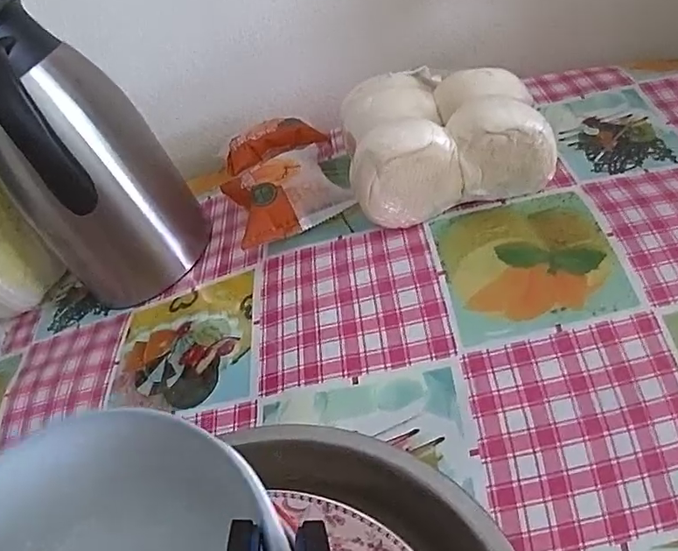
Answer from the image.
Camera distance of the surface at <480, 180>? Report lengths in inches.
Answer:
Approximately 14.3 inches
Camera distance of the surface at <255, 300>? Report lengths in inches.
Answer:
Approximately 15.0 inches
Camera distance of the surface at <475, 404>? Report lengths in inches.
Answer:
Approximately 10.8 inches
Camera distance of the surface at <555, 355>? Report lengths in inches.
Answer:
Approximately 11.1 inches
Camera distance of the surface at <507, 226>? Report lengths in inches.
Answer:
Approximately 14.0 inches
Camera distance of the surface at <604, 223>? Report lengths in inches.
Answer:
Approximately 13.1 inches
